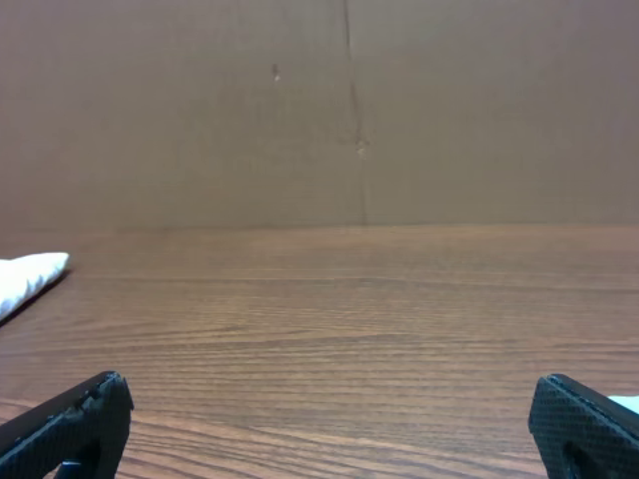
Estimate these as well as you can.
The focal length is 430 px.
The depth at point column 329, row 339 is 16.3 inches.
Seen from the camera, point column 438, row 301 lies at a depth of 17.6 inches.
Point column 394, row 284 sits 19.2 inches from the camera.
Point column 329, row 339 lies at a distance from point column 626, row 84 of about 17.6 inches.
Of point column 605, row 29 and point column 470, row 334, the one in front from the camera's view is point column 470, row 334.
The Euclidean distance from point column 438, row 301 to point column 394, row 284 measures 2.3 inches.
The straight-line distance between point column 470, row 334 and point column 605, row 29 is 14.7 inches.
